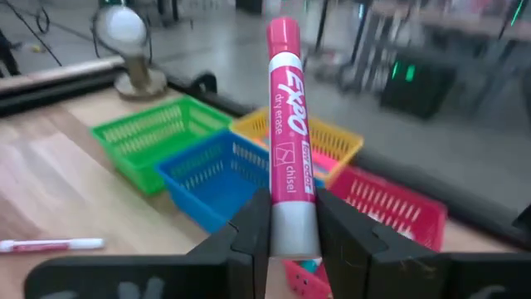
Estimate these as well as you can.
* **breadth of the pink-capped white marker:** 16 millimeters.
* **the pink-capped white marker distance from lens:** 112 millimeters.
